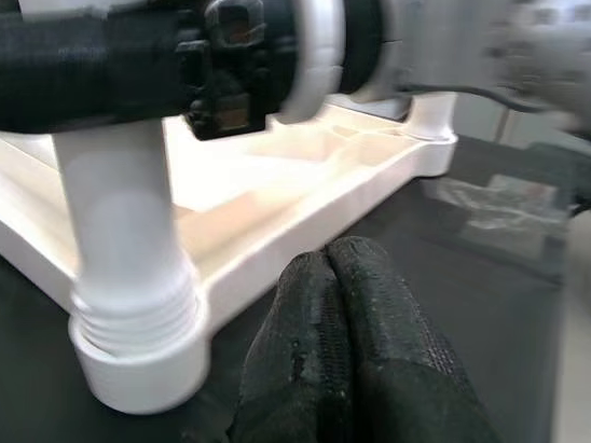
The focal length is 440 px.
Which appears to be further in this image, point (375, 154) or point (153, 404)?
point (375, 154)

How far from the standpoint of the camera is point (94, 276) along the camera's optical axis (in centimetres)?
17.5

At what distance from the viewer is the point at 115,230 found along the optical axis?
16.3 cm

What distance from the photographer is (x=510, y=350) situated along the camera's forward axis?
255 mm

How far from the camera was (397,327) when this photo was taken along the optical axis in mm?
64

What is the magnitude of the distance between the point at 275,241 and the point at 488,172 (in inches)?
12.77

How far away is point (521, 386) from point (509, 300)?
75 mm

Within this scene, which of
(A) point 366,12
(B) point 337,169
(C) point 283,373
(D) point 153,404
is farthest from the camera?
(B) point 337,169

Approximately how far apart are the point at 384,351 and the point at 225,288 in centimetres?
18.1

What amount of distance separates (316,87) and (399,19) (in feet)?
0.14

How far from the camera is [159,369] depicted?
7.42 inches

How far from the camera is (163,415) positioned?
7.98 inches

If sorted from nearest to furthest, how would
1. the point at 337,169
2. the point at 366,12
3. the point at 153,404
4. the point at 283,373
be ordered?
the point at 283,373
the point at 366,12
the point at 153,404
the point at 337,169

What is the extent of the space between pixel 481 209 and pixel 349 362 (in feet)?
1.25

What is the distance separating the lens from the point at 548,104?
166 millimetres

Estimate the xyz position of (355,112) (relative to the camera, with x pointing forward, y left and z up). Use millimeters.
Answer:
(497, -67, 122)

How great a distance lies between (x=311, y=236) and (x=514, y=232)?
19.5 centimetres

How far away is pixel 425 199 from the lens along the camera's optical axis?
0.42 metres

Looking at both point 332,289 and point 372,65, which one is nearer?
point 332,289

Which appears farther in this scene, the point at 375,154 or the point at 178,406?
the point at 375,154

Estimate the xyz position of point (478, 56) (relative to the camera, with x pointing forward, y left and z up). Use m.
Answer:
(0.161, -0.067, 0.060)

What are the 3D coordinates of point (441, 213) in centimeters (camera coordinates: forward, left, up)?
(39.5, -13.1, 0.6)

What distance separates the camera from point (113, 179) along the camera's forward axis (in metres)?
0.15
